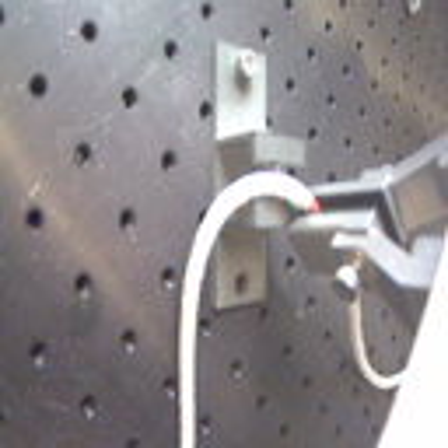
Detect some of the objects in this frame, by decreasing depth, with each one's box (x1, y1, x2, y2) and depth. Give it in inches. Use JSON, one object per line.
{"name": "silver screw", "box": [238, 49, 259, 80], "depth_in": 6.2}
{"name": "gray metal bracket", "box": [214, 42, 304, 308], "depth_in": 5.3}

